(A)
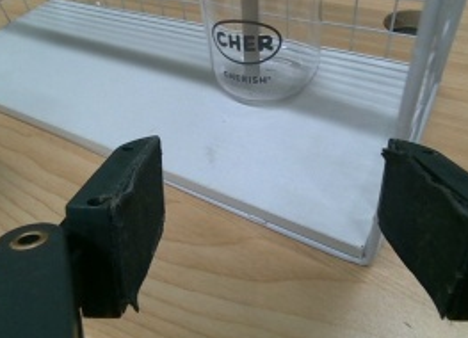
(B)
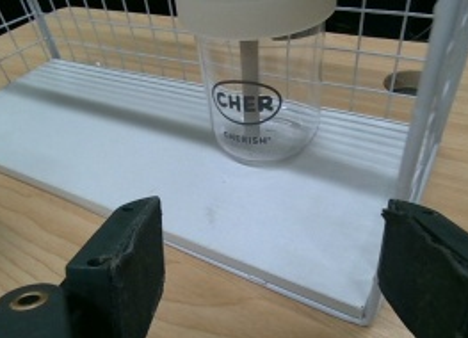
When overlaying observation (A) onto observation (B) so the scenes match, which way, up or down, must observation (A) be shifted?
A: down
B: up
A

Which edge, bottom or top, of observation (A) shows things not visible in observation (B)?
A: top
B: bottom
B

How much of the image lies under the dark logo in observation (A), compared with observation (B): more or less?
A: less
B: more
B

